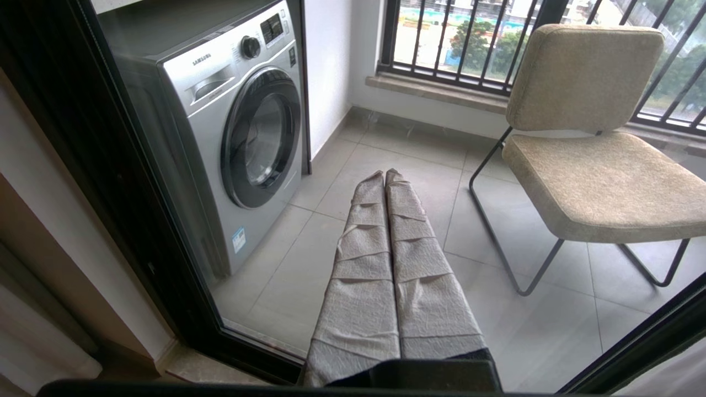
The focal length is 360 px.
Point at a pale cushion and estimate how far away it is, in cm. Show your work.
Position in the image: (587, 66)
Edges: (517, 77), (648, 79)
Size in pixels = √((648 − 517)² + (79 − 77)²) = 131 px
Physical size ≈ 50.7 cm
Distance from the camera = focal length × physical size / size in pixels = 360 × 50.7 / 131 = 139.3 cm
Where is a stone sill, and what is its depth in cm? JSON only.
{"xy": [437, 91], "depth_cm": 187.9}
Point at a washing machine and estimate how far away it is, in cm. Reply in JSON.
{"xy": [204, 53], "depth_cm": 86.4}
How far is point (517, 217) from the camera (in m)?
1.589
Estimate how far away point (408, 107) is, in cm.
199.3
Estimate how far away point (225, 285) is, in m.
1.301
